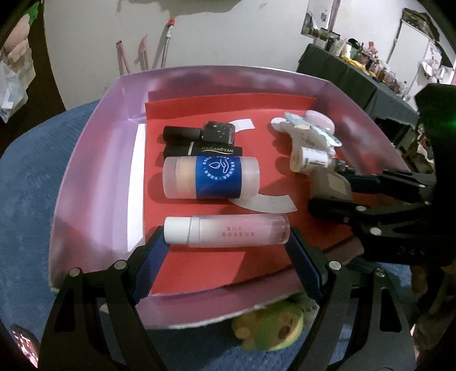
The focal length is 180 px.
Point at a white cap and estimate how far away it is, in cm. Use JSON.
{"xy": [177, 231], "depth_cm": 9.7}
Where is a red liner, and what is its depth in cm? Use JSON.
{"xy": [199, 268], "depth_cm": 11.8}
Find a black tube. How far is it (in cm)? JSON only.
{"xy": [202, 150], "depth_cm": 16.2}
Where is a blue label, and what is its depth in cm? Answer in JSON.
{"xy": [211, 177], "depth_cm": 13.0}
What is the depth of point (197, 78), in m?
0.189
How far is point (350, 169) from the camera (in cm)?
16.7
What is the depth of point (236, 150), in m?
0.167
